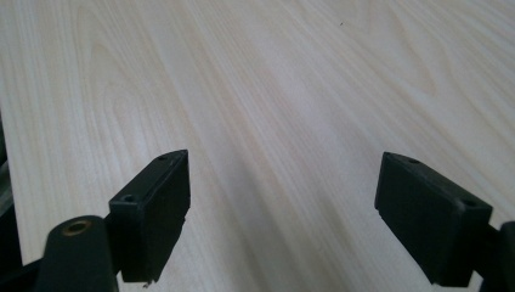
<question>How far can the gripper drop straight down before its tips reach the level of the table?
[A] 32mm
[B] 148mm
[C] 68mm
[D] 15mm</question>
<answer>[A]</answer>
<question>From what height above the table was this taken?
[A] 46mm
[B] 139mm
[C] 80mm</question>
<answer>[B]</answer>
